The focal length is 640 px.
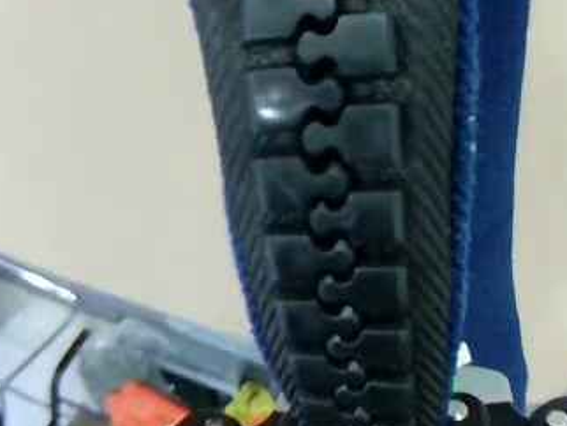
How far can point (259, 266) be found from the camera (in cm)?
6.6

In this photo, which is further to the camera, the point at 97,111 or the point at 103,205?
the point at 103,205

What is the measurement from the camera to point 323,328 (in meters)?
0.067

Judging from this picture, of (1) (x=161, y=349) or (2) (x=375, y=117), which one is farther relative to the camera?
(1) (x=161, y=349)

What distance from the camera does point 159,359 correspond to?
1.664 metres

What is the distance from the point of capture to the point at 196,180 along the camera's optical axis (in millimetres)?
431

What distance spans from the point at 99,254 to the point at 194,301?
0.082 metres

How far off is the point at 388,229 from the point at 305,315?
0.014 m

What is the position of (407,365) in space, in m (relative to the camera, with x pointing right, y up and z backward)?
(0.013, -0.017, -0.067)

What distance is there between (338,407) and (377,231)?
24mm

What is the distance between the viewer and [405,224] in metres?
0.060

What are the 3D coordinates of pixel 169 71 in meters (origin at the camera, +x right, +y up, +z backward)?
(-0.074, 0.090, -0.399)

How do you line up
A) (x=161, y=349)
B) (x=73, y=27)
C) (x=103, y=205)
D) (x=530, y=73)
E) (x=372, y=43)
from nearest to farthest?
(x=372, y=43) → (x=530, y=73) → (x=73, y=27) → (x=103, y=205) → (x=161, y=349)

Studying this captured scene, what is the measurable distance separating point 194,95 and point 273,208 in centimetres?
35.5

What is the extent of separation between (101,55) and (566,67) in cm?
29.5

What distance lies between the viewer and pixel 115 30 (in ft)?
1.290

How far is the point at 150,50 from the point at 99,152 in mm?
86

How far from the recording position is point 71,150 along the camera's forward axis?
0.440m

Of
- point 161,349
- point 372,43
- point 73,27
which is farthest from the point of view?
point 161,349

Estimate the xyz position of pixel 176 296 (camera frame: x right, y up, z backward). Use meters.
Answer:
(-0.081, -0.064, -0.480)

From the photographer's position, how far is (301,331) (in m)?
0.067

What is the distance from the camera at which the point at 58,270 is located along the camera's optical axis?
1.620 feet

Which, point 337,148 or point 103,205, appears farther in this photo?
point 103,205
